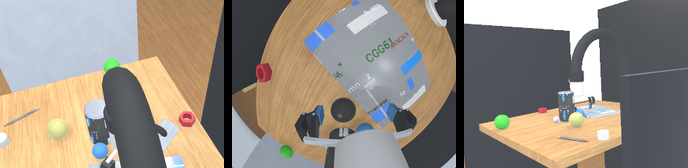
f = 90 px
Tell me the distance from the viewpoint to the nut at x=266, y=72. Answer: ~12.2 cm.
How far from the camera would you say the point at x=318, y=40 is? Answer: ~11.5 cm.
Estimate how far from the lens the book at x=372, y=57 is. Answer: ~12.2 cm.
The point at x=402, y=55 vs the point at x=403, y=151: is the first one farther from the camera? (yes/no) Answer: No.
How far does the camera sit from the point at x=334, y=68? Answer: ~12.8 cm.
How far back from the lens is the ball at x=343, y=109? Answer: ~12.0 cm.
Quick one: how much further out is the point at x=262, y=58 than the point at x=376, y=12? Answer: ~3.3 cm.
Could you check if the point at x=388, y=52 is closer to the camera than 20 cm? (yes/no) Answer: Yes.
